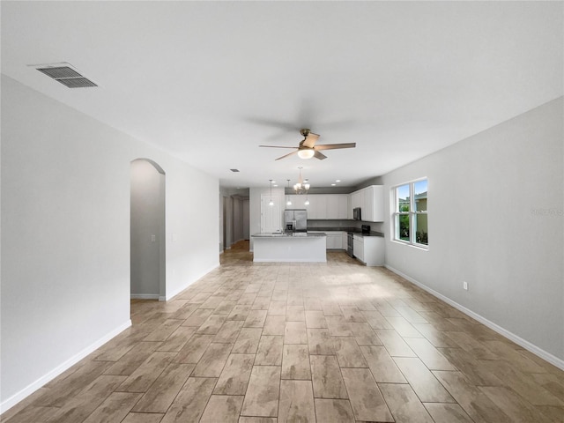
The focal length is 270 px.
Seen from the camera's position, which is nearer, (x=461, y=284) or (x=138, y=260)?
(x=461, y=284)

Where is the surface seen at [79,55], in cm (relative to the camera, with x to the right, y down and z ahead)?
(-138, -107, 181)

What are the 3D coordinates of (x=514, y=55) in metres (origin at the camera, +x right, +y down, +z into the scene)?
(1.63, -1.10, 1.86)

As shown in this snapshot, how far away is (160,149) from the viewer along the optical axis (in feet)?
14.4

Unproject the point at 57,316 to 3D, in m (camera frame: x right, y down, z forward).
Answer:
(-2.12, 1.00, 2.51)

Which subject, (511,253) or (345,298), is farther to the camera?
(345,298)

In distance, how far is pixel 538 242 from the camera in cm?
278

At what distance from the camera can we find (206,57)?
188 centimetres

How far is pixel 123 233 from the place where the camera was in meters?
3.48

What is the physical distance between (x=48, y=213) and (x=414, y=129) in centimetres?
415

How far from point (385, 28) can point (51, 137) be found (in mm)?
2919

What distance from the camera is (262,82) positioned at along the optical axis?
2.22 meters

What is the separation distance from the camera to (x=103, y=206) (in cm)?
311

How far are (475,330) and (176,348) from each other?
360 centimetres

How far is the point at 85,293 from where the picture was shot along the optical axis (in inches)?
112

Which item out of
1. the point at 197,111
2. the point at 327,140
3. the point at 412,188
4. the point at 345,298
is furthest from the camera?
the point at 412,188

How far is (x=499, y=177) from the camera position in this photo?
3.29m

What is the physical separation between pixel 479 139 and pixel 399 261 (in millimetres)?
3556

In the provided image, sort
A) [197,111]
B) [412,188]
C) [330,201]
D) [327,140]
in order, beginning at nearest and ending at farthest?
[197,111] < [327,140] < [412,188] < [330,201]

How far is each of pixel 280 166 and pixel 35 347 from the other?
4.91m

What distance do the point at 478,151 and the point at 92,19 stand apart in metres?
4.33

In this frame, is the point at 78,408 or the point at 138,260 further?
the point at 138,260

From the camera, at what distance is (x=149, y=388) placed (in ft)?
7.44
